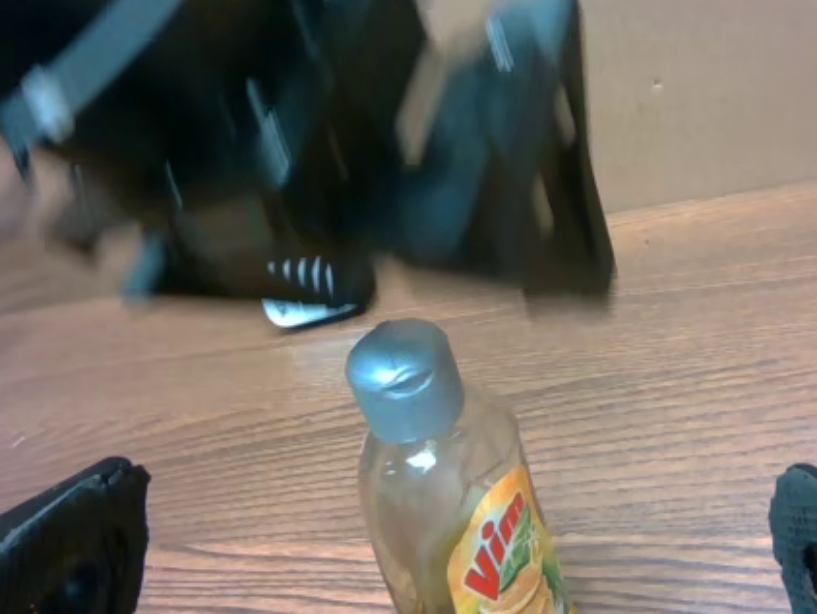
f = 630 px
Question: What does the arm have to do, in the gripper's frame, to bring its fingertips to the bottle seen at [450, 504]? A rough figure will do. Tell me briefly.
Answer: 0.01 m left, 0.07 m down and 0.07 m forward in the gripper frame.

